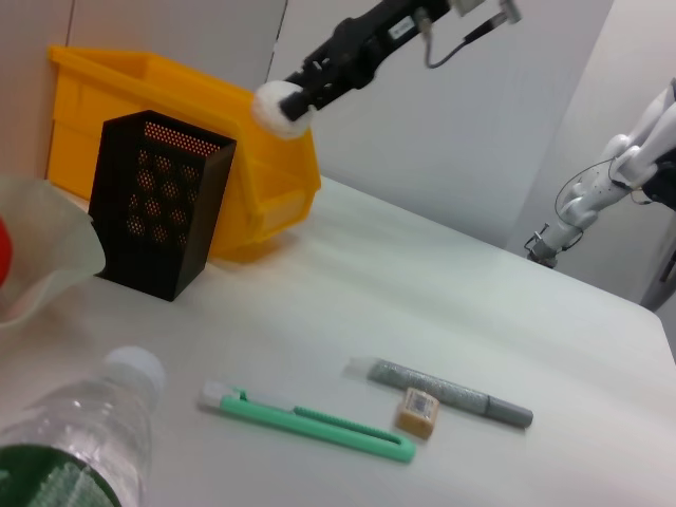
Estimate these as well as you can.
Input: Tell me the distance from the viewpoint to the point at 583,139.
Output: 95.4 inches.
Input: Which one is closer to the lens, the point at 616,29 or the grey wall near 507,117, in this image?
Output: The grey wall near 507,117.
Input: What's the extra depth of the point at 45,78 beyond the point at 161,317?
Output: 4.1 inches.
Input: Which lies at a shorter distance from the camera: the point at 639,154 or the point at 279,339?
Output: The point at 279,339.
